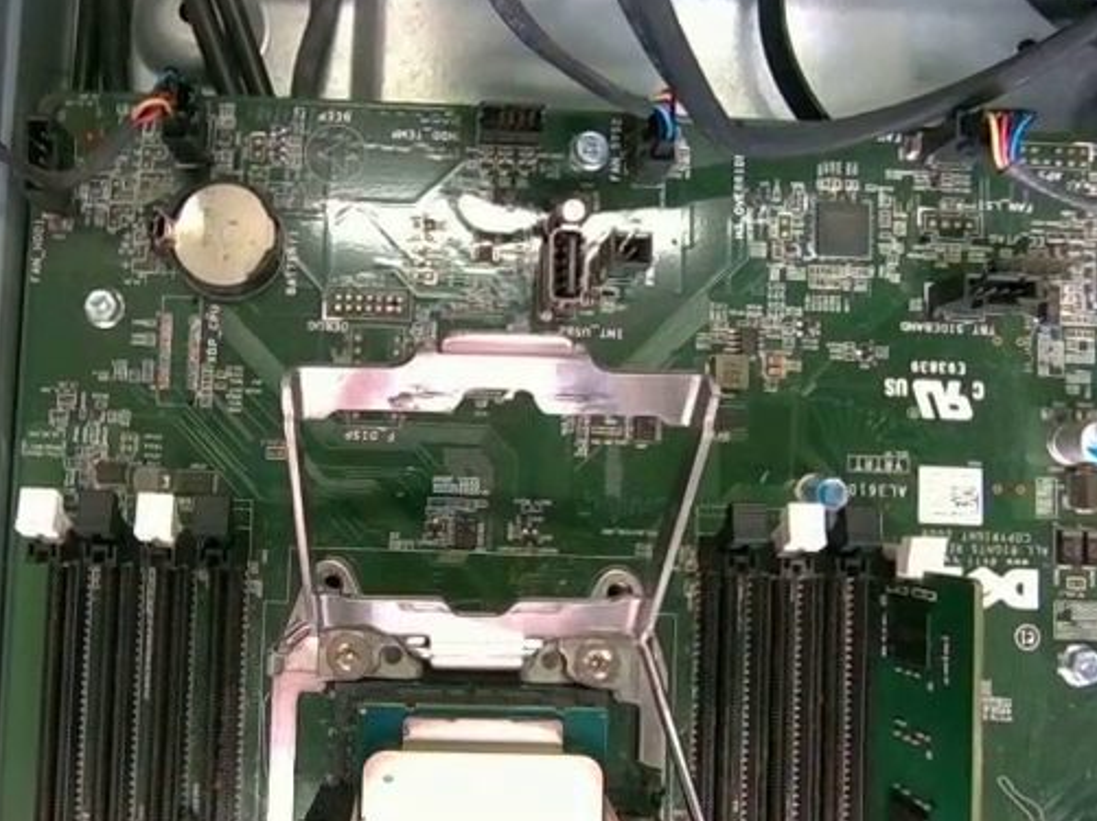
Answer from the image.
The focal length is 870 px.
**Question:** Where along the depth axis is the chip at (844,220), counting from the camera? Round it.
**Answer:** About 17 centimetres.

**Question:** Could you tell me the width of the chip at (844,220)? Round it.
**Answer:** About 1 centimetre.

